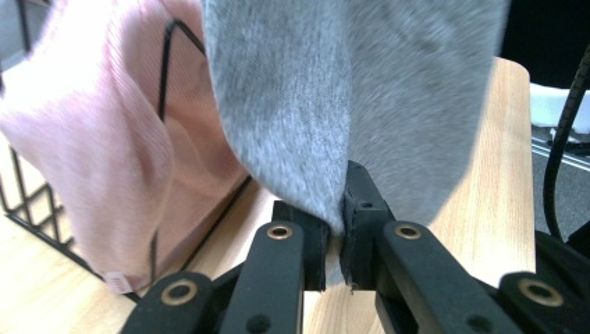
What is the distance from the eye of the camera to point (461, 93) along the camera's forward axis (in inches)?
5.07

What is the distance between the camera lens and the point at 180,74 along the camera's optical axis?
0.476 feet

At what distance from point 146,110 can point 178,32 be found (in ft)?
0.126

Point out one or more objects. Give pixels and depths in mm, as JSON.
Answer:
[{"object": "pink cloth", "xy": [114, 281], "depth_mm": 206}]

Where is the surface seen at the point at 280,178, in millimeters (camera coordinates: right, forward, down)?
(-4, 84, 3)

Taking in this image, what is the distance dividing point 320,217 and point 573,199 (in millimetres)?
1478

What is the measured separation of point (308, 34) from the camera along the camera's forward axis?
8.2 cm

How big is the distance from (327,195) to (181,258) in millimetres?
201

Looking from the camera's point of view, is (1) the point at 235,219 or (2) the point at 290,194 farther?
(1) the point at 235,219

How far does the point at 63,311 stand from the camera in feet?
0.719

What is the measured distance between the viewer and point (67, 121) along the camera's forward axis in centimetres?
12.0

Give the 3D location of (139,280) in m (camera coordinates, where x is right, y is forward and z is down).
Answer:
(-0.112, 0.215, 0.081)

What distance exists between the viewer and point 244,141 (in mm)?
81

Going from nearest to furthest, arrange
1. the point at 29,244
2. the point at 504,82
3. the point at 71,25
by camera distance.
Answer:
the point at 71,25 → the point at 29,244 → the point at 504,82

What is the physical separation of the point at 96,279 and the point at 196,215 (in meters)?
0.097

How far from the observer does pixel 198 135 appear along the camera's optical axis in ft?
0.604

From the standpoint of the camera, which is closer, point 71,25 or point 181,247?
point 71,25

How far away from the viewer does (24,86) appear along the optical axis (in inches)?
4.90
